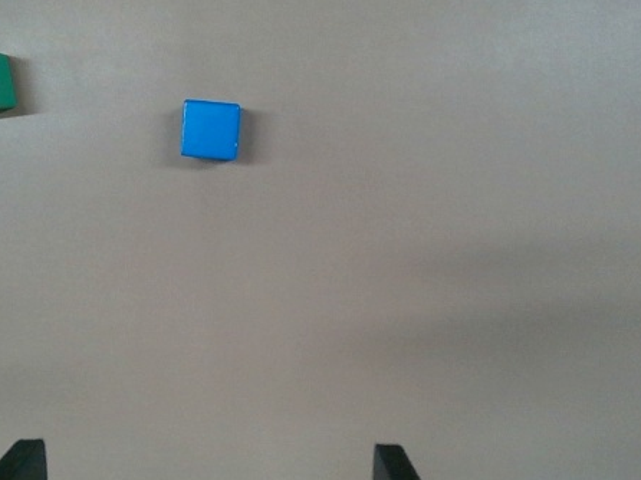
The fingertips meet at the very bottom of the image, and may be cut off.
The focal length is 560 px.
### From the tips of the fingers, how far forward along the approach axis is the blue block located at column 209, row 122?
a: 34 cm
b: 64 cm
a

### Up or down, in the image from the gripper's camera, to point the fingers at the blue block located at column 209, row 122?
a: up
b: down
a

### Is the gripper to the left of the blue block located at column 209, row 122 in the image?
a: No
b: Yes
a

